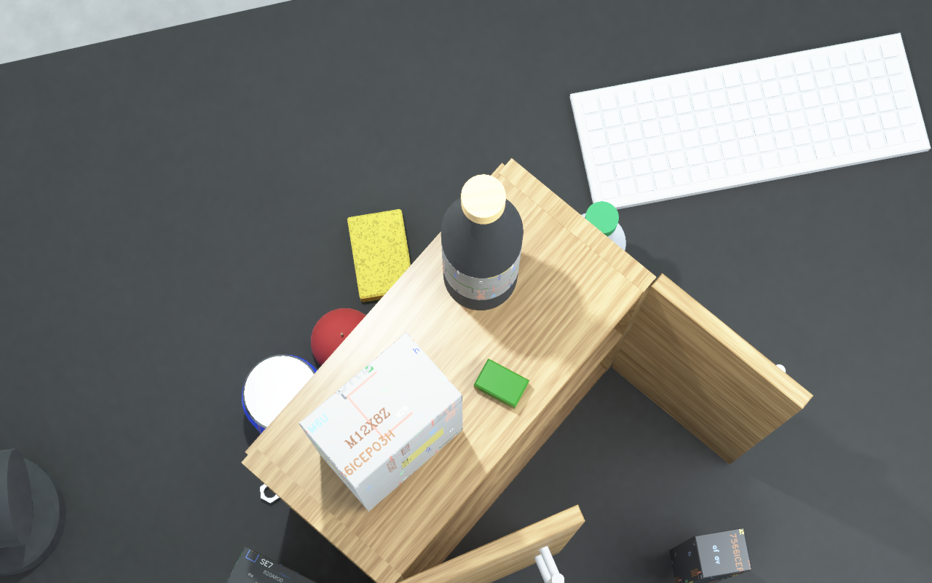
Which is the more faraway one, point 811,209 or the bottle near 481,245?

point 811,209

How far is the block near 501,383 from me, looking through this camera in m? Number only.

1.33

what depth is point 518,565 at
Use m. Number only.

1.58

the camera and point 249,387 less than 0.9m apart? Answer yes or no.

no

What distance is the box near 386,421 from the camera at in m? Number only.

1.16

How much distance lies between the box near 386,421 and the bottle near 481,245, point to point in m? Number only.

0.14

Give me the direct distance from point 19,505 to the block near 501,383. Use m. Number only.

0.51

